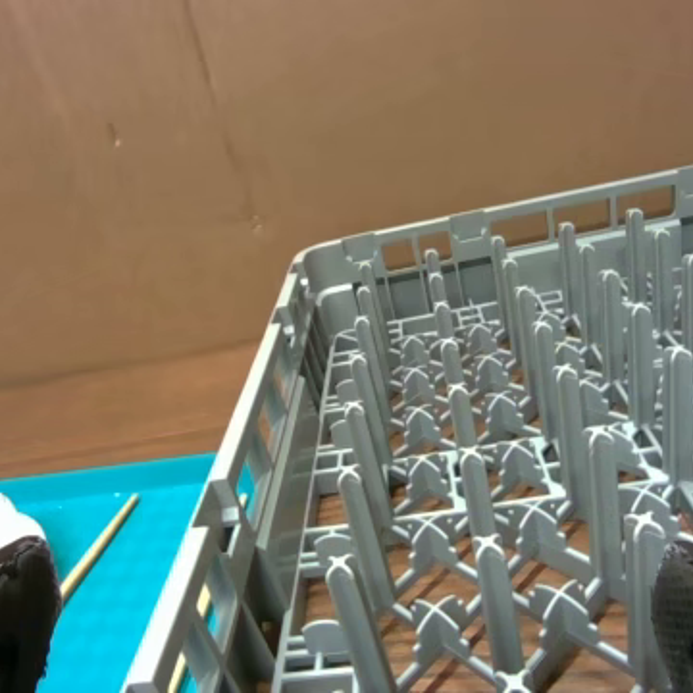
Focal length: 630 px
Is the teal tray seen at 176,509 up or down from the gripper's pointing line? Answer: Down
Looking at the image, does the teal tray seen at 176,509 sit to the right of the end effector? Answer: No
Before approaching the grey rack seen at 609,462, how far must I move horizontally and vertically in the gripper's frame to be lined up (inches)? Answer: Right: 4.1 inches; down: 3.1 inches
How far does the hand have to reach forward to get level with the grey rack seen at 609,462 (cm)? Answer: 14.2 centimeters
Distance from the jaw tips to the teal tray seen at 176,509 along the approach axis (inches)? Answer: 10.4 inches
